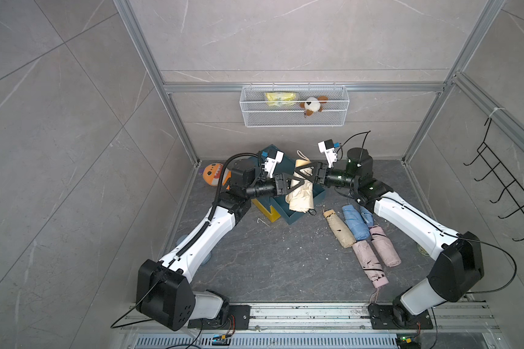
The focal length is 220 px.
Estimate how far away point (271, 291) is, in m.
0.809
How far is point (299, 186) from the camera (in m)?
0.691
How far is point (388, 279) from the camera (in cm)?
82.9
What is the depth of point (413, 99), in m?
1.001
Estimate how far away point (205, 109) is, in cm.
104.3
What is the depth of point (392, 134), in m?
1.146
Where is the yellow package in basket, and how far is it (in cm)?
(272, 98), 85.4 cm
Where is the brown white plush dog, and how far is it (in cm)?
(312, 104), 87.1 cm
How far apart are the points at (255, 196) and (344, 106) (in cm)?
54.2
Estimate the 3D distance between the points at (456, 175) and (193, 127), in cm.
121.9
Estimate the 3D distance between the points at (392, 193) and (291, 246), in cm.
49.4
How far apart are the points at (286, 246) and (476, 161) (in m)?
0.785
